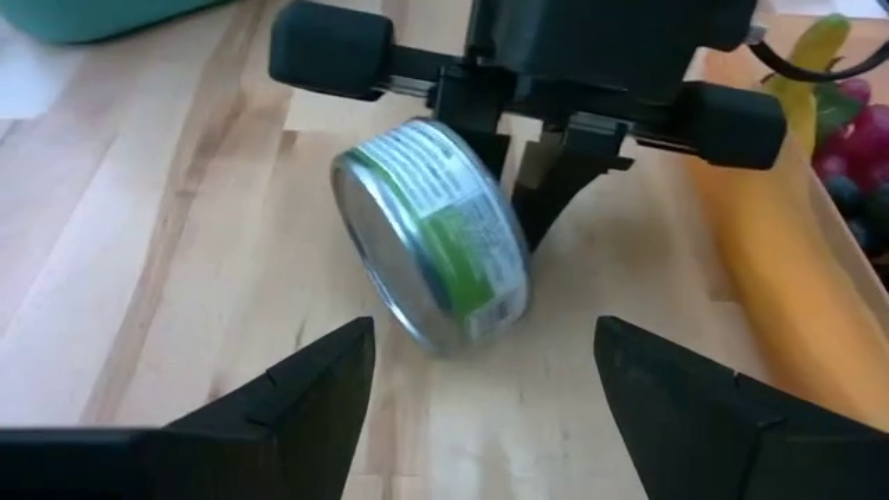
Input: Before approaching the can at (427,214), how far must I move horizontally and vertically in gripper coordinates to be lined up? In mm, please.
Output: The alignment correction needed for the can at (427,214) in the gripper's frame is 16mm left and 23mm up.
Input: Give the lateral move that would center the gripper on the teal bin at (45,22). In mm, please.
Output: 245mm left to line up with the teal bin at (45,22).
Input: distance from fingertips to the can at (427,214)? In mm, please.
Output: Around 37mm to the can at (427,214).
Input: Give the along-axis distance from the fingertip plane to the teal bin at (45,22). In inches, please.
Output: 7.6in in the pointing direction.
